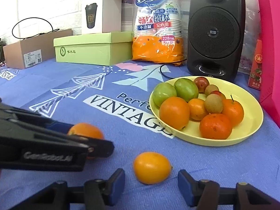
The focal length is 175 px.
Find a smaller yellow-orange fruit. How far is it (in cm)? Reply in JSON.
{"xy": [151, 171], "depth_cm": 15.4}
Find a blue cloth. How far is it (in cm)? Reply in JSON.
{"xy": [242, 167], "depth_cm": 17.7}
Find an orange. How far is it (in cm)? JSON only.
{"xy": [86, 131], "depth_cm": 17.3}
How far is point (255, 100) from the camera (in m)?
0.255
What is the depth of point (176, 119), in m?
0.220
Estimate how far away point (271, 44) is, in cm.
20.7
